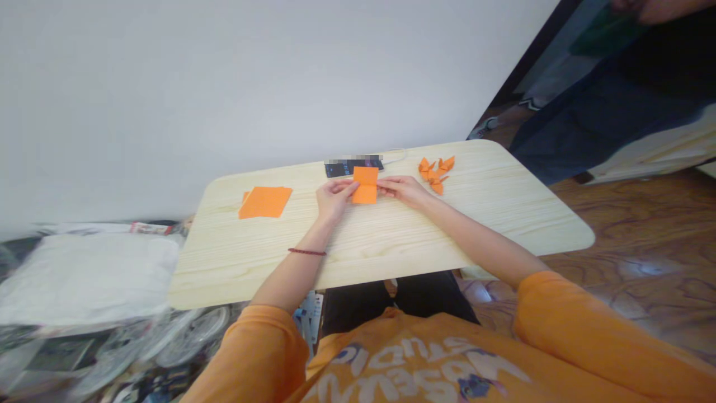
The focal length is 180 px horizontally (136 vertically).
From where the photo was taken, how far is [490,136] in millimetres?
1199

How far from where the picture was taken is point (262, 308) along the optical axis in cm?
24.1

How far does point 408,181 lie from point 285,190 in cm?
29.2

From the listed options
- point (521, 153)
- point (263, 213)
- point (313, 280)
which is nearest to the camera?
point (313, 280)

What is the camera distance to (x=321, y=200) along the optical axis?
34.3cm

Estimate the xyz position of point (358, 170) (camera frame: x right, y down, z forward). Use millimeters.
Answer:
(-7, -86, 352)

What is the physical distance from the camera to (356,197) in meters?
0.36

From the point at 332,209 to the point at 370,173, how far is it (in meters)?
0.12

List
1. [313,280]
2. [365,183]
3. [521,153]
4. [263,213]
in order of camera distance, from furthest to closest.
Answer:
1. [521,153]
2. [263,213]
3. [365,183]
4. [313,280]

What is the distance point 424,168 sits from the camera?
1.390ft

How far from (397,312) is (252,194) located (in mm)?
493

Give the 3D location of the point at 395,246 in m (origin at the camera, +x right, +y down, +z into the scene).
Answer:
(0.064, 0.108, 0.336)

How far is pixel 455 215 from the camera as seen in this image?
30.6 cm

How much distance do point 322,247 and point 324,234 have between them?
0.105 ft

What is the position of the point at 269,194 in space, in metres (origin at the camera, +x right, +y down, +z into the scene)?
(-0.225, -0.030, 0.435)

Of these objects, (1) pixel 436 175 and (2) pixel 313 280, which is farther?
(1) pixel 436 175

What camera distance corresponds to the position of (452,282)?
0.44 m

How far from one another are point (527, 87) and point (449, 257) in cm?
147.0

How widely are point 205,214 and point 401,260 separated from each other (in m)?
0.45

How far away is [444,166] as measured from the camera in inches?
16.53

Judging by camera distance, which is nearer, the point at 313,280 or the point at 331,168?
the point at 313,280

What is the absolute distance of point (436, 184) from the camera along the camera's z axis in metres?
0.40
